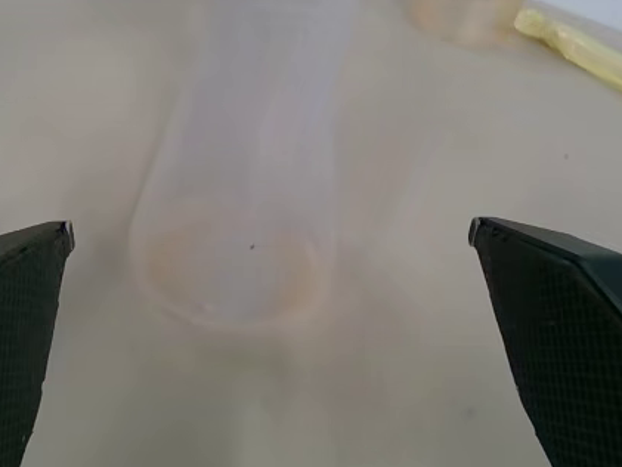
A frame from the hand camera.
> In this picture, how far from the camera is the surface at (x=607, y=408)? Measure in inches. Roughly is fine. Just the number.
3
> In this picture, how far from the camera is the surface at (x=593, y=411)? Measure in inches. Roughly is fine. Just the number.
3
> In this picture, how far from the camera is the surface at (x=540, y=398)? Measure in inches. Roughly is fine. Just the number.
3
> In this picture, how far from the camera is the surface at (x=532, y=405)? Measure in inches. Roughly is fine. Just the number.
4
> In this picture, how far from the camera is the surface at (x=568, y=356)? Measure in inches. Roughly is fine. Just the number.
3
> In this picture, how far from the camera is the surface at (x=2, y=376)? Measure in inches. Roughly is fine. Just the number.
3
